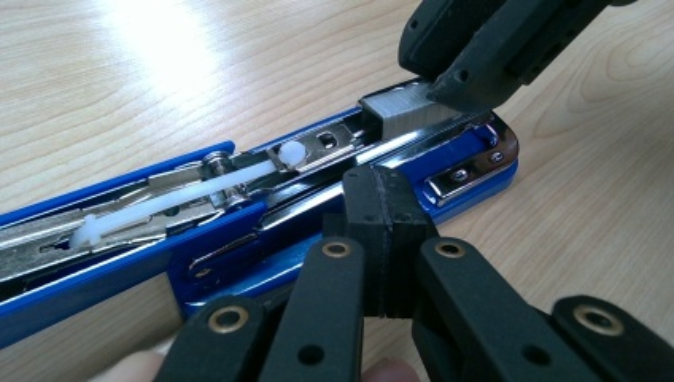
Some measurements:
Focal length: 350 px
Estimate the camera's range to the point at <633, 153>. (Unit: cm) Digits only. 15.5
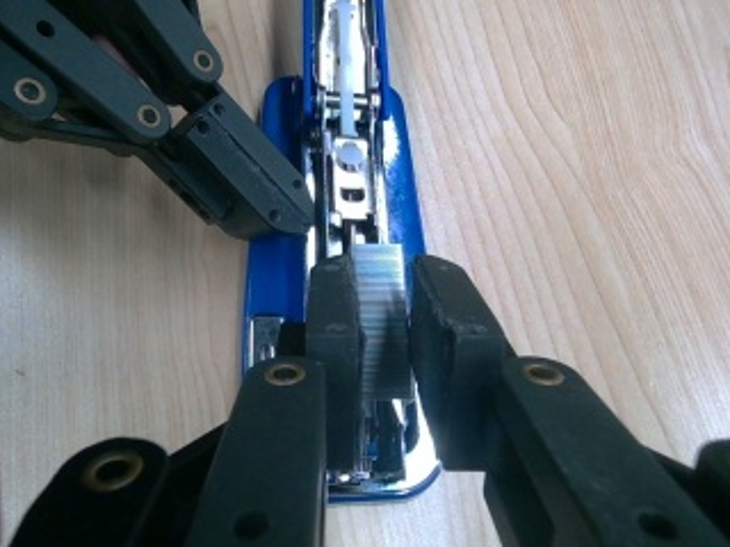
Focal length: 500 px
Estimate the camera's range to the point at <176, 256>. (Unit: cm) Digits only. 15.0
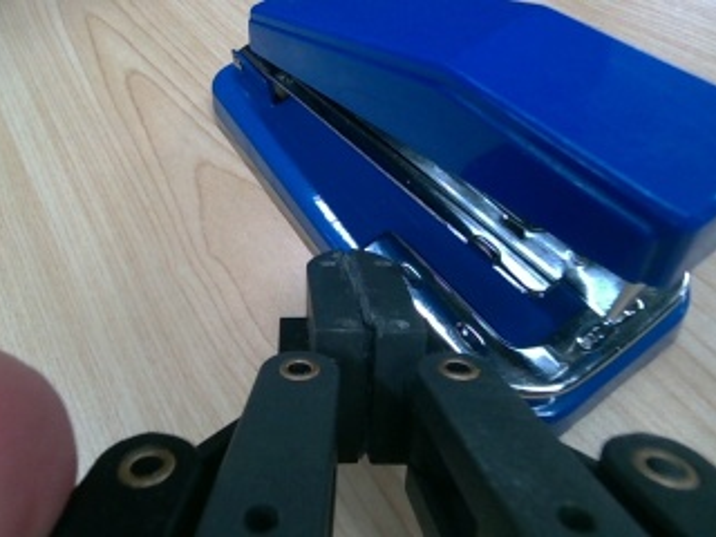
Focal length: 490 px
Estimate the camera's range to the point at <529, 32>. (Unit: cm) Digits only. 7.9
